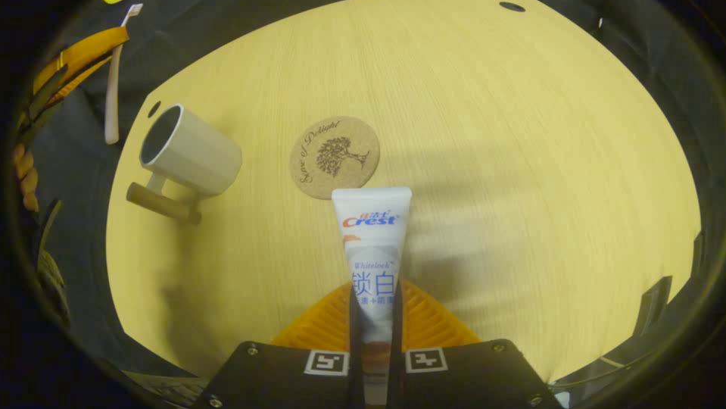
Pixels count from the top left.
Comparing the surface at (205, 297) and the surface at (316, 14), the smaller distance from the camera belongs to the surface at (205, 297).
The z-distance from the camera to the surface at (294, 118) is 26.6 cm.
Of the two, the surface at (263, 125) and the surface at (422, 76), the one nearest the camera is the surface at (422, 76).
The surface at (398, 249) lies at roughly 13.1 cm from the camera.
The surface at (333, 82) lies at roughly 27.0 cm from the camera.
